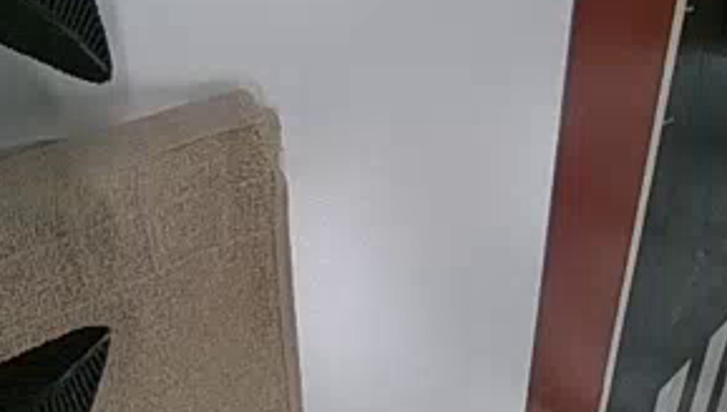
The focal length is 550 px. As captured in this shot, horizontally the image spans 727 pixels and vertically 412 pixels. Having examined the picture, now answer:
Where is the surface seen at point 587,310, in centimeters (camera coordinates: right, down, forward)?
(112.2, 52.6, 283.7)

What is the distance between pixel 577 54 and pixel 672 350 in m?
3.021

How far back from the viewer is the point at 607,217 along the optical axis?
2.678 m

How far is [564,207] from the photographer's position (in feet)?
7.713

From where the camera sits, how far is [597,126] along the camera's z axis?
92.36 inches

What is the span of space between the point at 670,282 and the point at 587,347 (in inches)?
42.40

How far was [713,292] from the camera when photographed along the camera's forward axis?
449.9 centimetres

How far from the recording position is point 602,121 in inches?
93.17

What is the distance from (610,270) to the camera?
2.893 meters

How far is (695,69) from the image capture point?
290.2 centimetres

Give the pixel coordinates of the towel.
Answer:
(187,282)

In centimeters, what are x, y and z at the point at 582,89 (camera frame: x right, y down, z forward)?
(84.0, -45.3, 216.8)

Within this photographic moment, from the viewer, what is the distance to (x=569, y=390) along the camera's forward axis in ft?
9.839
